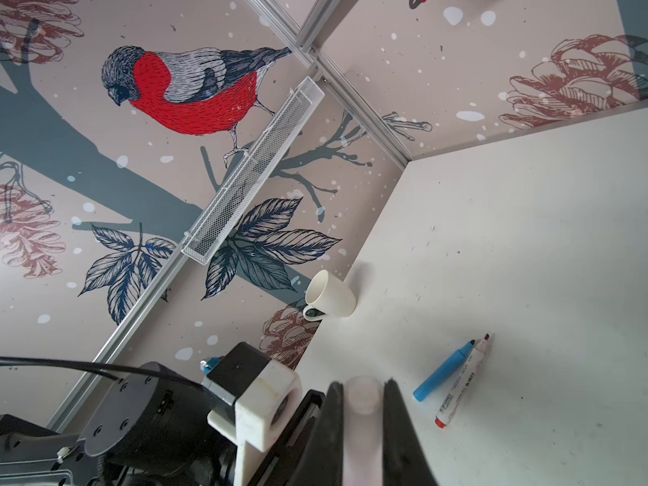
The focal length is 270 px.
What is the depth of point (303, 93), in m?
0.663
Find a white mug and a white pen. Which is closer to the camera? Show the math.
White mug: at (330, 296), depth ≈ 60.8 cm
White pen: at (466, 376), depth ≈ 36.9 cm
Compare the depths: 36.9 < 60.8
Answer: white pen
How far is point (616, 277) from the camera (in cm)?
31.7
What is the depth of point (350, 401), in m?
0.084
